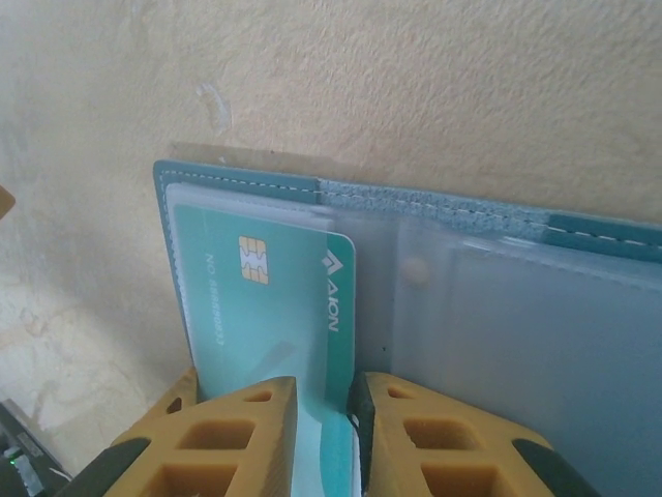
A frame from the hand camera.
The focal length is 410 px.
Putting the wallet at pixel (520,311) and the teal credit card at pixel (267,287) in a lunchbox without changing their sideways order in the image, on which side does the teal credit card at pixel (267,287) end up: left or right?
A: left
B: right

A: left

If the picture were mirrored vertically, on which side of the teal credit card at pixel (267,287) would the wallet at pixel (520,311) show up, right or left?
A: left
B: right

B: right

